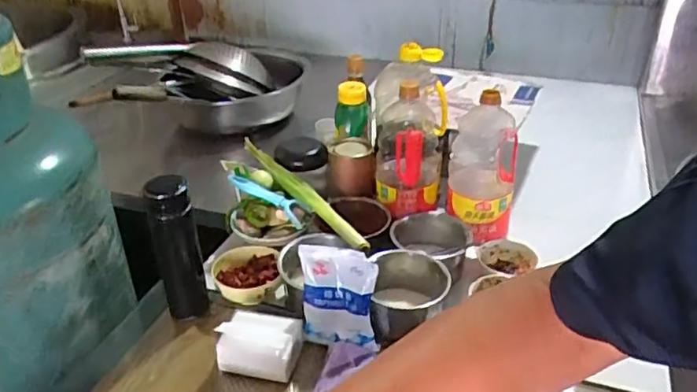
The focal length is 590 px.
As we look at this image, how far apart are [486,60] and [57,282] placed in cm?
125.9

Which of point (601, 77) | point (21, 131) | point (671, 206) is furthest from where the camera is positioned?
point (601, 77)

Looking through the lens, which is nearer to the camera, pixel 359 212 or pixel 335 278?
pixel 335 278

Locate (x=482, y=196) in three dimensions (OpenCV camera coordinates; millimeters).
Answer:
(220, 1, 973)

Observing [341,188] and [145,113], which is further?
[145,113]

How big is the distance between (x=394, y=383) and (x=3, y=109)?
0.667 metres

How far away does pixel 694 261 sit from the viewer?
29.4 cm

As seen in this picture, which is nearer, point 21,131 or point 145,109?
point 21,131

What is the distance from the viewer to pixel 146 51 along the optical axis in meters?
1.278

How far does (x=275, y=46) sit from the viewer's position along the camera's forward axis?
70.91 inches

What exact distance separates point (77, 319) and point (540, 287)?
725 mm

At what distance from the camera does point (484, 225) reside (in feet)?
3.262

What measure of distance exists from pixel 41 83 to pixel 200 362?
0.972 m

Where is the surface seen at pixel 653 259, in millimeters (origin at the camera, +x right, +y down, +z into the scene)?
(161, 33, 313)

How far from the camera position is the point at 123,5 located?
174.8 cm

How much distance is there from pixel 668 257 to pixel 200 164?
1014 millimetres

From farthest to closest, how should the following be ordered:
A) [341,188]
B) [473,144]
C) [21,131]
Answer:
1. [341,188]
2. [473,144]
3. [21,131]

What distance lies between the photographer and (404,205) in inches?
39.69

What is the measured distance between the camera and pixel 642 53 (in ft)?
5.223

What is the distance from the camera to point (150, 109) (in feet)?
4.123

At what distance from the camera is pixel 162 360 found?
2.786ft

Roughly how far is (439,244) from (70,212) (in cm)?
58.8

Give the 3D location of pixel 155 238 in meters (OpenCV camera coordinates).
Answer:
(-0.299, 0.066, 0.918)
